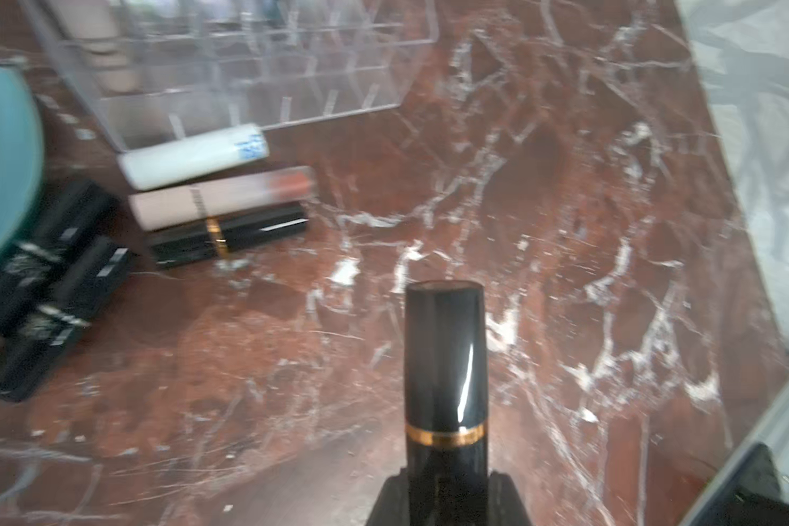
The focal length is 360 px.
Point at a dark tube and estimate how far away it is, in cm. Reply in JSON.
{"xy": [445, 313], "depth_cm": 7.6}
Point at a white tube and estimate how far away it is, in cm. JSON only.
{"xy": [157, 166], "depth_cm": 18.9}
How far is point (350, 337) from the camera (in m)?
0.241
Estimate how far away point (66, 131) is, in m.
0.187
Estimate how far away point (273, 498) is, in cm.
21.0
